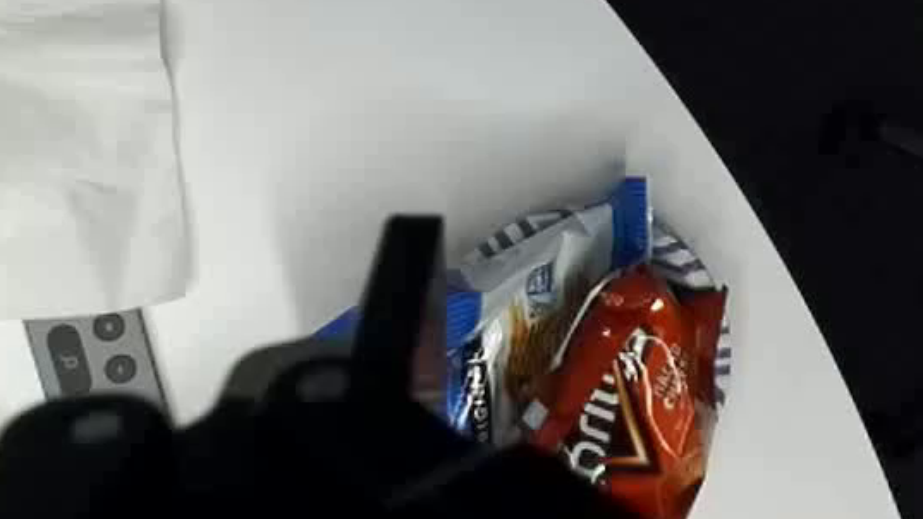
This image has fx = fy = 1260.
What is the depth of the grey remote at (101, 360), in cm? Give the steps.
Real size ≈ 4.8 cm
Edges: (37, 367), (151, 356)
Size in pixels = sqrt((151 - 37)^2 + (367 - 356)^2) = 115 px
Depth = focal length * real size / size in pixels = 1260 * 4.8 / 115 = 52.6 cm
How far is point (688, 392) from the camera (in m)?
0.546
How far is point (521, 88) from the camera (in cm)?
58.4
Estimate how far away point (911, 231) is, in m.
1.556
